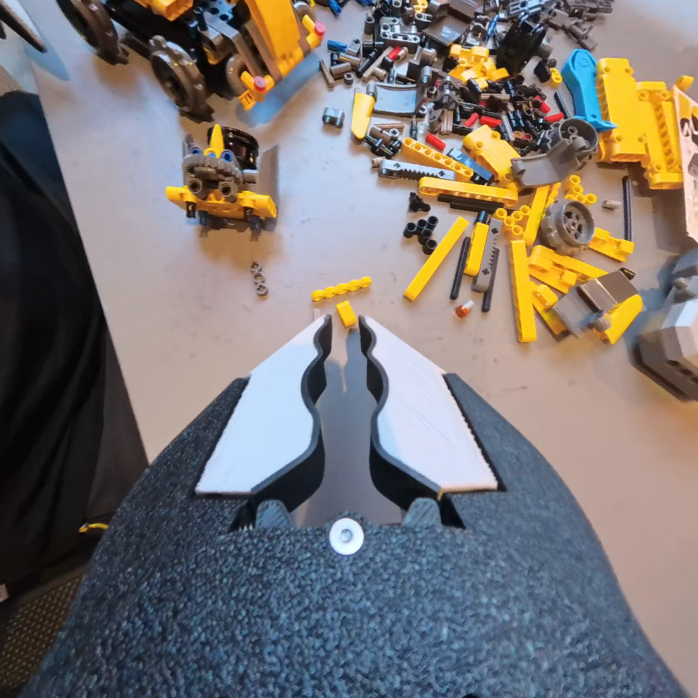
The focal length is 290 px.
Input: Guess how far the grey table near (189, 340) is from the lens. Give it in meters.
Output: Roughly 0.176 m.
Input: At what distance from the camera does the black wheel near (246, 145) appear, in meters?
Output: The black wheel near (246, 145) sits about 0.179 m away.
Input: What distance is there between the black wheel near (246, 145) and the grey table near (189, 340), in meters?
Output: The distance is about 0.123 m.
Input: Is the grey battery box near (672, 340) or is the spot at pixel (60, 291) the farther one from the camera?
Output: The spot at pixel (60, 291), by depth.
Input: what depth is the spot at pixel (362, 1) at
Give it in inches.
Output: I'd say 9.6 in.
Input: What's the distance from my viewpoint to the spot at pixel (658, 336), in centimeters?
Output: Close to 17.6 cm.
